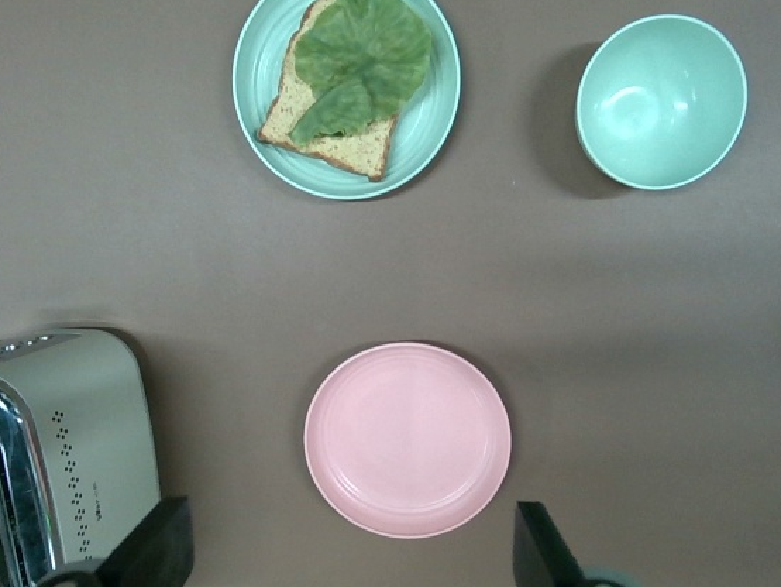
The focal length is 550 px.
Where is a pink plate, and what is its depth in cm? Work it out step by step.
Pixel: (408, 426)
Edge pixels: (305, 440), (509, 440)
Span in the image = 509 - 305 = 204 px
Physical span ≈ 19.9 cm
Distance = focal length * physical span / span in the image = 550 * 19.9 / 204 = 53.7 cm
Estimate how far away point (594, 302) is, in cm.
51.8
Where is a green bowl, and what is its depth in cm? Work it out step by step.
Pixel: (661, 99)
Edge pixels: (588, 65), (735, 138)
Span in the image = sqrt((735 - 588)^2 + (138 - 65)^2) = 164 px
Physical span ≈ 13.3 cm
Distance = focal length * physical span / span in the image = 550 * 13.3 / 164 = 44.6 cm
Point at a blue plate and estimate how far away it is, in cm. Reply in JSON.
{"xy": [427, 119], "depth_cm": 48.8}
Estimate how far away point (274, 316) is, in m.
0.534
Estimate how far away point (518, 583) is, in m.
0.146
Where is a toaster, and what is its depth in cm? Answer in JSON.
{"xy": [44, 457], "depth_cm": 38.7}
